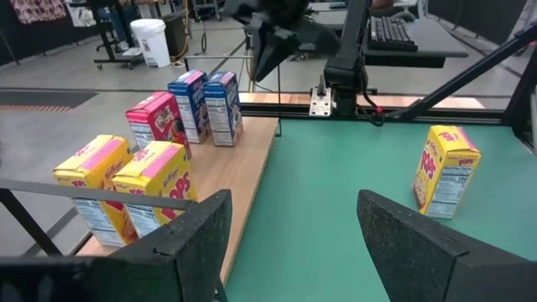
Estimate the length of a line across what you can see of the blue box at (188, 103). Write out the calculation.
Real size ≈ 13.0 cm
Edge pixels: (186, 72), (191, 142)
Size in pixels = √((191 - 186)² + (142 - 72)²) = 70 px
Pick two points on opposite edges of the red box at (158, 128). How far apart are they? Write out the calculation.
Real size ≈ 7.8 cm
Edge pixels: (134, 136), (182, 122)
Size in pixels = √((182 - 134)² + (136 - 122)²) = 50 px
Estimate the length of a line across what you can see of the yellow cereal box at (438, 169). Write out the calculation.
Real size ≈ 7.3 cm
Edge pixels: (419, 163), (470, 180)
Size in pixels = √((470 - 419)² + (180 - 163)²) = 54 px
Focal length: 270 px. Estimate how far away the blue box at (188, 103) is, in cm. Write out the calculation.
Distance from the camera = focal length · real size / size in pixels = 270 · 13.0 / 70 = 50.1 cm
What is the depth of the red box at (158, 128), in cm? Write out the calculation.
Distance from the camera = focal length · real size / size in pixels = 270 · 7.8 / 50 = 42.1 cm
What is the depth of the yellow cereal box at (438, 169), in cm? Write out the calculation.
Distance from the camera = focal length · real size / size in pixels = 270 · 7.3 / 54 = 36.5 cm
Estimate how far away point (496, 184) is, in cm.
45.6
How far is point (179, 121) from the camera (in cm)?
45.4
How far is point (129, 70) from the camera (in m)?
3.736
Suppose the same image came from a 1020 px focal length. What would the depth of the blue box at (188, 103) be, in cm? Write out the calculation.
Distance from the camera = focal length · real size / size in pixels = 1020 · 13.0 / 70 = 189.4 cm
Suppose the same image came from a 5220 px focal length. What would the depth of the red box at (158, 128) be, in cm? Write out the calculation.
Distance from the camera = focal length · real size / size in pixels = 5220 · 7.8 / 50 = 814.3 cm
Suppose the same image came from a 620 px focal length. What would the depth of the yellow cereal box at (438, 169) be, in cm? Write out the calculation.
Distance from the camera = focal length · real size / size in pixels = 620 · 7.3 / 54 = 83.8 cm
